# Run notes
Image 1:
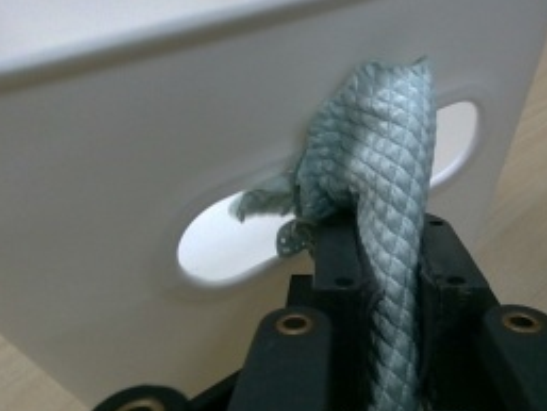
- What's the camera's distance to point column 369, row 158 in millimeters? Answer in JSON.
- {"result_mm": 85}
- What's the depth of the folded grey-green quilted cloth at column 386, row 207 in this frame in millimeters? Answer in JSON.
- {"result_mm": 85}
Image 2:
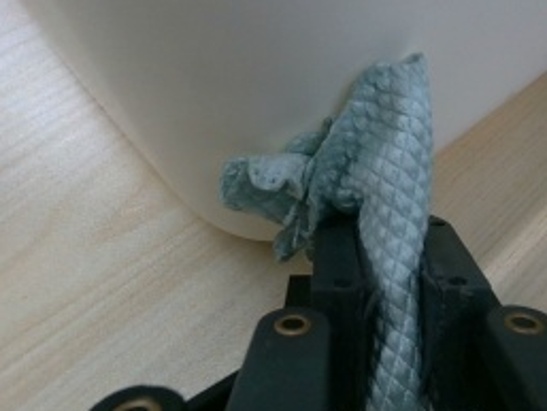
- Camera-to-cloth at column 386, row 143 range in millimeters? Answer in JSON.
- {"result_mm": 86}
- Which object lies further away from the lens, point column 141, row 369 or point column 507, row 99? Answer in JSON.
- {"result": "point column 507, row 99"}
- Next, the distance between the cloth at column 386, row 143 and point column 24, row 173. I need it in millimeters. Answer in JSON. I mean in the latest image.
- {"result_mm": 143}
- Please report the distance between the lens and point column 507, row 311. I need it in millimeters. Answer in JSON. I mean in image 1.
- {"result_mm": 67}
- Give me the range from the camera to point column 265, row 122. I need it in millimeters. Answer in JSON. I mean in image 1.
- {"result_mm": 84}
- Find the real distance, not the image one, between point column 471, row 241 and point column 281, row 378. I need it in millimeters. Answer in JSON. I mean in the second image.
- {"result_mm": 98}
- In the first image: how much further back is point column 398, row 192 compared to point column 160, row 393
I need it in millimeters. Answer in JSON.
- {"result_mm": 22}
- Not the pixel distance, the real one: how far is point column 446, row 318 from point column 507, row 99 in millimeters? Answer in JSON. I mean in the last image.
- {"result_mm": 115}
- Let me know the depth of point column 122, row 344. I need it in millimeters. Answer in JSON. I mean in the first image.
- {"result_mm": 125}
